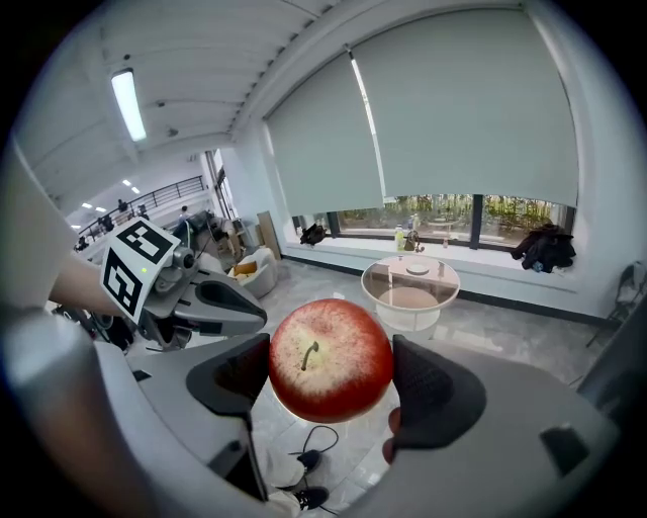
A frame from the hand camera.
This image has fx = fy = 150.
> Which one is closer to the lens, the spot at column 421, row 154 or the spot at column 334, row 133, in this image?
The spot at column 421, row 154
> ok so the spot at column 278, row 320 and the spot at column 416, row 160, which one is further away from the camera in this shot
The spot at column 278, row 320
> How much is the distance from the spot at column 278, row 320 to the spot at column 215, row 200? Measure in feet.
Around 27.1 feet
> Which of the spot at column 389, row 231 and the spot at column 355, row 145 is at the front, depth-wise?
The spot at column 355, row 145
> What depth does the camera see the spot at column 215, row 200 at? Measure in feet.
Around 22.3 feet
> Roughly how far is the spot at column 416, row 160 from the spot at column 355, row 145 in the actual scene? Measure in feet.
Around 2.3 feet
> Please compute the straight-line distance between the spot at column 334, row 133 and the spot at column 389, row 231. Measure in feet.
Around 4.8 feet
